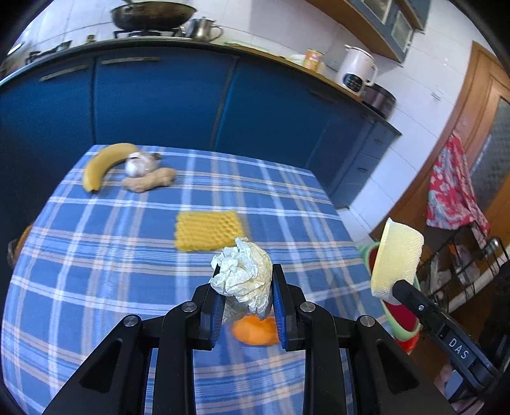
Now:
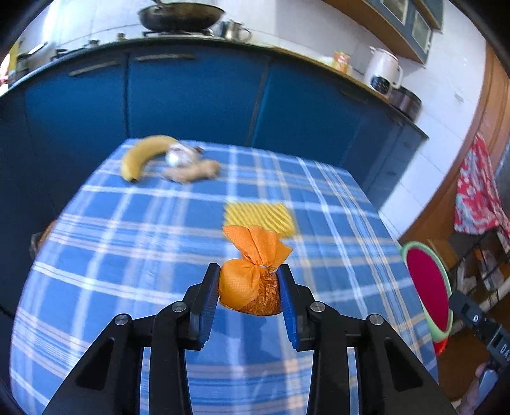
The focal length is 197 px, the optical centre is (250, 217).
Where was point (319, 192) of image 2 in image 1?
[276, 197]
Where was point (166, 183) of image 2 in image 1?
[124, 192]
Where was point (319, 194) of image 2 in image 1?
[276, 198]
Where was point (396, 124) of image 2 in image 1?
[367, 122]
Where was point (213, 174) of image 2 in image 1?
[169, 181]
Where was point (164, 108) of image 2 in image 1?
[129, 111]
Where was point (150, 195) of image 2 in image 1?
[109, 205]
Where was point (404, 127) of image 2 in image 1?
[376, 125]
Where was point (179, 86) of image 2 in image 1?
[144, 89]
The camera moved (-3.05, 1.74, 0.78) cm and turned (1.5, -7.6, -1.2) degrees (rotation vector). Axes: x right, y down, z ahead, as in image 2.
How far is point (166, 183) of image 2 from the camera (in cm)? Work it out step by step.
In image 1: (124, 192)
Lens distortion: too large to triangulate
Depth by eye: about 27.8 cm
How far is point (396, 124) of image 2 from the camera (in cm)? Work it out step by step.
In image 1: (367, 122)
Lens distortion: too large to triangulate
Depth by eye: about 73.0 cm
